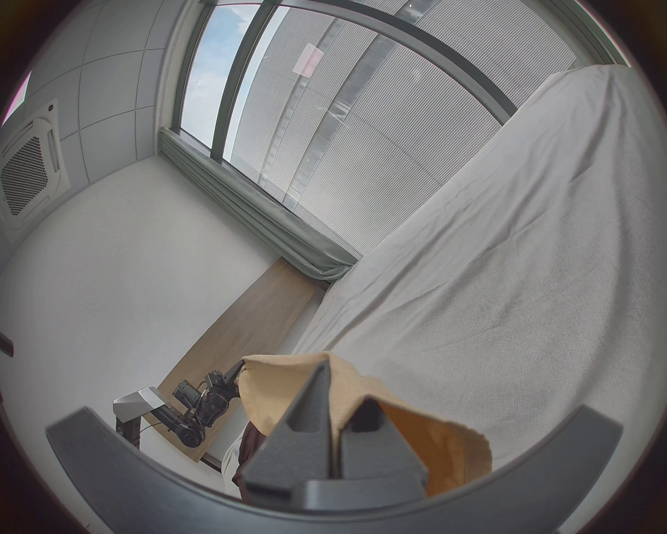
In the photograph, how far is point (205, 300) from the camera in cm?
100.4

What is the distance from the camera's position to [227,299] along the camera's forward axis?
1084 millimetres

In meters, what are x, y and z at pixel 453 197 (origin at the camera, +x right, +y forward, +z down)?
(0.434, 0.553, -0.254)

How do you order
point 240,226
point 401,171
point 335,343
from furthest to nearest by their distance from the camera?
1. point 240,226
2. point 401,171
3. point 335,343

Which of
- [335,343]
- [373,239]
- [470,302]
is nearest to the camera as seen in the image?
[470,302]

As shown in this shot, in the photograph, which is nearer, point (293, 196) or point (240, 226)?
point (293, 196)

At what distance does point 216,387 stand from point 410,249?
704mm

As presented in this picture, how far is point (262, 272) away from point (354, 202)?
85.1cm

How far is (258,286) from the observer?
1207 mm

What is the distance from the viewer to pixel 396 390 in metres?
0.246

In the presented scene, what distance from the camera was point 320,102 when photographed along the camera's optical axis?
0.859 meters

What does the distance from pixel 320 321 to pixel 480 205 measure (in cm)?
88.6

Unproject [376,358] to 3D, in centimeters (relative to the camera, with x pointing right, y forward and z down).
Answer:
(9.1, 35.6, 19.5)

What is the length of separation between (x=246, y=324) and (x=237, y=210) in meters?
0.905

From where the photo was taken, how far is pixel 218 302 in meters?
1.043

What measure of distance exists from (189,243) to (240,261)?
438mm

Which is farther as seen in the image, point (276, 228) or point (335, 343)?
point (276, 228)

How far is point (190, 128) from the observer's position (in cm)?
130.2

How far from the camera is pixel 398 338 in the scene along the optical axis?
0.340 metres

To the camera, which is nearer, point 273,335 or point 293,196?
point 273,335

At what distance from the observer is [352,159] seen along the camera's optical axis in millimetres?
1011

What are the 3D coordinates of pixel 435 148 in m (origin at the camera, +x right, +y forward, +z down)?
(0.553, 0.788, -0.643)

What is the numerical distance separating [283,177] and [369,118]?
0.748 meters
